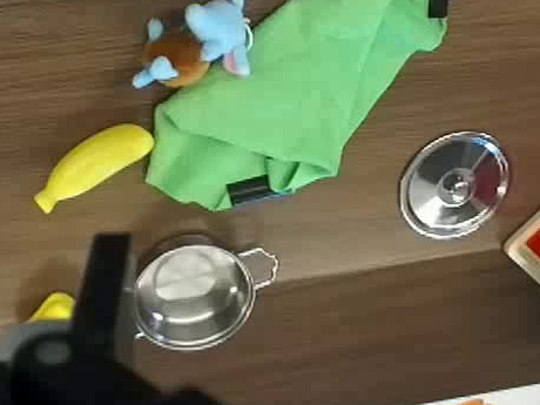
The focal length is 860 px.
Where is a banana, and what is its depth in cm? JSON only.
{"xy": [114, 146], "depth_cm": 64.6}
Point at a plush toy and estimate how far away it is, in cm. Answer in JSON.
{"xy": [182, 49], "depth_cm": 60.4}
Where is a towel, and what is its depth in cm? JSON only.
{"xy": [244, 128], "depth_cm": 64.3}
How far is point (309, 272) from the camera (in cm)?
74.4
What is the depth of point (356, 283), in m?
0.757
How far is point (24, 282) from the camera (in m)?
0.700
